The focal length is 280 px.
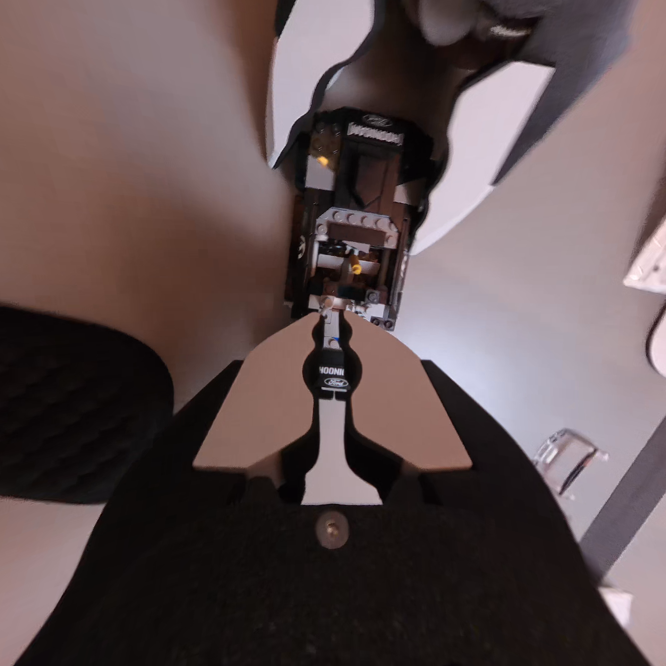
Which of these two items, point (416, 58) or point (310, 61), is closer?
point (310, 61)

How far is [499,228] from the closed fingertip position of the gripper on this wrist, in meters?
0.134

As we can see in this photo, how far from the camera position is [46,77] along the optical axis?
6.03 inches

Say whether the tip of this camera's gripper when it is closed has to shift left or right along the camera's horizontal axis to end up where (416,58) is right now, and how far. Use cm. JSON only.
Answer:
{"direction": "right", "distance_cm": 4.8}

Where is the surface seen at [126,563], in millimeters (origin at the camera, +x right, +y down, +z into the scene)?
(-36, 40, 48)

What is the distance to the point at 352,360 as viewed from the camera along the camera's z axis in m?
0.103

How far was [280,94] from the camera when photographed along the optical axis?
12.8cm

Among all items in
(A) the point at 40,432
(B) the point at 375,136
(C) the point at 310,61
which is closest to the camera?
(C) the point at 310,61

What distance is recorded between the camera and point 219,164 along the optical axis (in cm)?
16.8

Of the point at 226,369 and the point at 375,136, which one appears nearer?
the point at 226,369

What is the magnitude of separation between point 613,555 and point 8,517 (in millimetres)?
511

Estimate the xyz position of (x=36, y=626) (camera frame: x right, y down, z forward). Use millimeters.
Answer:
(-250, 248, 235)

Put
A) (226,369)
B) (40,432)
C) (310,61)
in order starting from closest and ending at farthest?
(226,369) → (310,61) → (40,432)

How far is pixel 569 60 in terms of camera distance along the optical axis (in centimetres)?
9.3

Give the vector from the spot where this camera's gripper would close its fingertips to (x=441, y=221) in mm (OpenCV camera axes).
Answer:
(57, -50, 2)

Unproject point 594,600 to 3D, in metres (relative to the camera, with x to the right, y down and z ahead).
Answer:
(0.042, 0.043, 0.045)

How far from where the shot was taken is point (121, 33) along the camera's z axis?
0.495ft

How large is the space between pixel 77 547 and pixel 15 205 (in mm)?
252

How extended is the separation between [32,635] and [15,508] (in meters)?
0.129

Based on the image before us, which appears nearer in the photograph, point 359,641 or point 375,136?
point 359,641

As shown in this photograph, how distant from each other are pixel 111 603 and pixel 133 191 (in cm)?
19.9

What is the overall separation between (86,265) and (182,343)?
0.074m

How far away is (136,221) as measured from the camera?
173 mm

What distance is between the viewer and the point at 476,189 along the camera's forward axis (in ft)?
0.427

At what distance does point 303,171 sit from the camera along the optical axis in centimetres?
15.2

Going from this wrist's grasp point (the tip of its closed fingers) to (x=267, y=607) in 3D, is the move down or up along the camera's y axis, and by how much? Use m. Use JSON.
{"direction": "down", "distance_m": 0.048}

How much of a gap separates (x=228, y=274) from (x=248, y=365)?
109 mm
